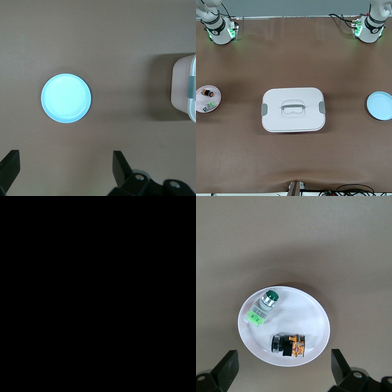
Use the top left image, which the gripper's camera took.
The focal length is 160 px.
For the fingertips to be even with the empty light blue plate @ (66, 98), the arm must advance 44.5 centimeters.
